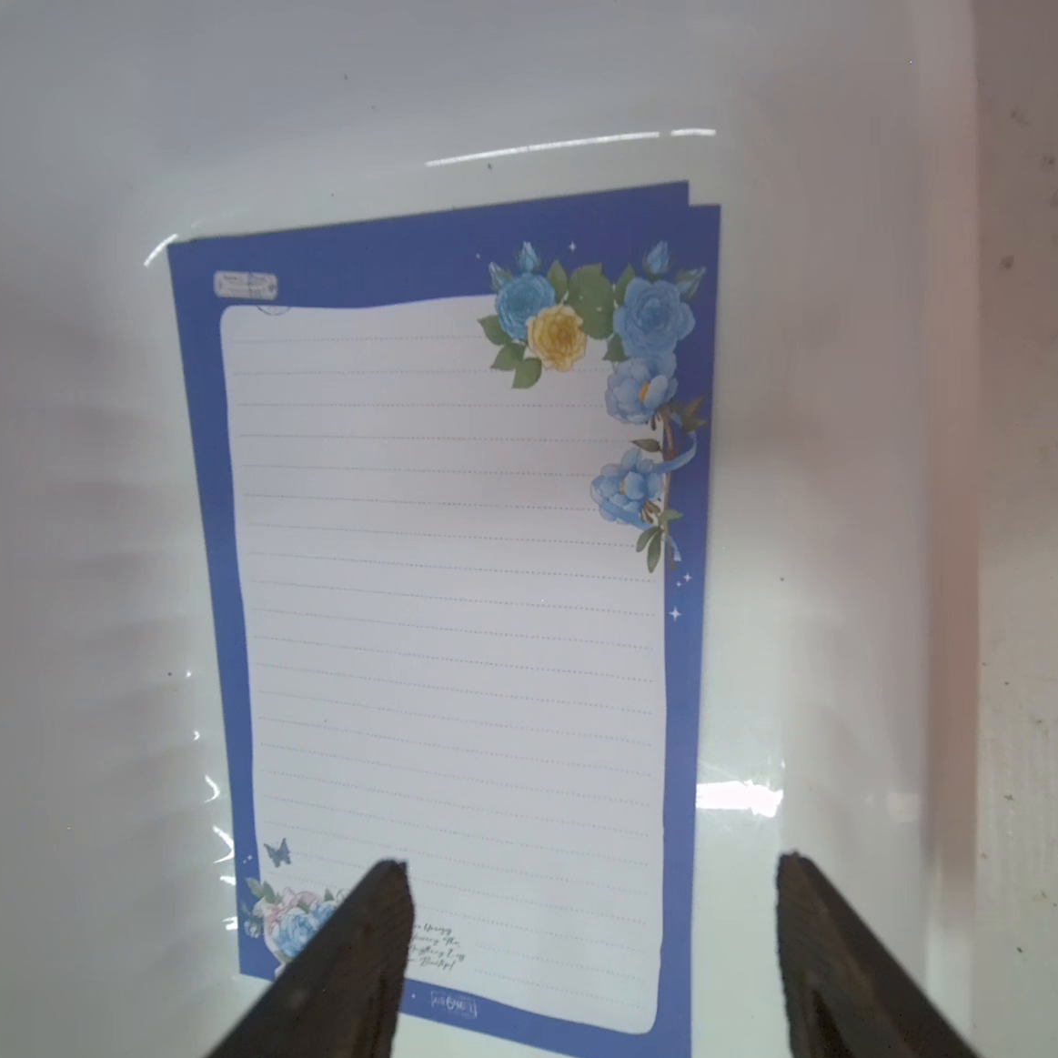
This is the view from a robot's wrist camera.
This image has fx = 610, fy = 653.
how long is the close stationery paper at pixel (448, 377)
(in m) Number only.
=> 0.257
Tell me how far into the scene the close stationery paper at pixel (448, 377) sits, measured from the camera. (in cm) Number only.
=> 18.8
